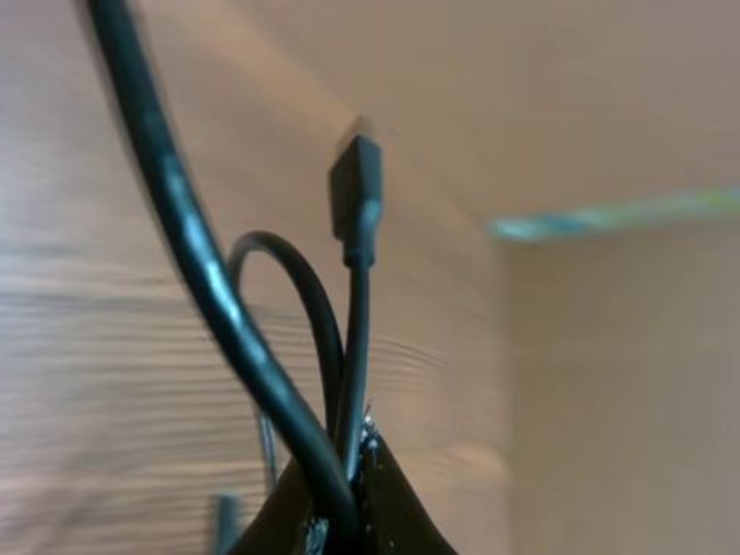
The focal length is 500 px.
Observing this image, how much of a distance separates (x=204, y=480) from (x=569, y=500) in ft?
2.222

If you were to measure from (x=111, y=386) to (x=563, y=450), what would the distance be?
2.459 ft

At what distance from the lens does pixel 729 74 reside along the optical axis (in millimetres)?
519

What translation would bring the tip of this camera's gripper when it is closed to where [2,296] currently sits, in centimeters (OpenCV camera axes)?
(-18.4, -2.4, 15.2)

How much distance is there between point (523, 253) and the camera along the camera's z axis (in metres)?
0.945

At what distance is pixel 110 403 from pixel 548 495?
0.754 metres

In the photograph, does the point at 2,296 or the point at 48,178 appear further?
the point at 48,178

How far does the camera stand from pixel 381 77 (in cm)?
52.7

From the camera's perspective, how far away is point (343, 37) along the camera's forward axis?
1.547ft

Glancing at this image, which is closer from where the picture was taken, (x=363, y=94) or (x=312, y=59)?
(x=312, y=59)

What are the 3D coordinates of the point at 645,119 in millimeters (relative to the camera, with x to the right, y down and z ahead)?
(323, -186, 597)

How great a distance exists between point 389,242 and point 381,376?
15.7 cm

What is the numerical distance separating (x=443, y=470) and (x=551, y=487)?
0.941 feet

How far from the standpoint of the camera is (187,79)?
0.366m

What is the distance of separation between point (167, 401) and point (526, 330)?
719mm

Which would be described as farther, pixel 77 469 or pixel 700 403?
pixel 700 403

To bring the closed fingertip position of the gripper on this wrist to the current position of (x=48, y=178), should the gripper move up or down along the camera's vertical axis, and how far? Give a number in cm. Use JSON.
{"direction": "up", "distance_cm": 9.0}

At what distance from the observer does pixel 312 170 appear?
48.5cm

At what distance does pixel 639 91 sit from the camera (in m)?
0.546

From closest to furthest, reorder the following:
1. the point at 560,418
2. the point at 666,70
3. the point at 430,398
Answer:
the point at 666,70
the point at 430,398
the point at 560,418

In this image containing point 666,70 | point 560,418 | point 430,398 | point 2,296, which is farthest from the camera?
point 560,418

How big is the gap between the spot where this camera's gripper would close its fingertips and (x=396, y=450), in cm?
49.0

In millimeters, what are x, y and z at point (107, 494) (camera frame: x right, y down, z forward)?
(-152, 125, 281)

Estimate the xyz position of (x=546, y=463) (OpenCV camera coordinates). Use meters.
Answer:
(0.293, 0.309, 0.840)

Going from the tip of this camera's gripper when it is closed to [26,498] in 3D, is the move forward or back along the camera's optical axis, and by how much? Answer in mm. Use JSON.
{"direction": "forward", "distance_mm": 151}

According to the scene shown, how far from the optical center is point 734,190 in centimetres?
78.0

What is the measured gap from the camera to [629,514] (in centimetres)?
76.3
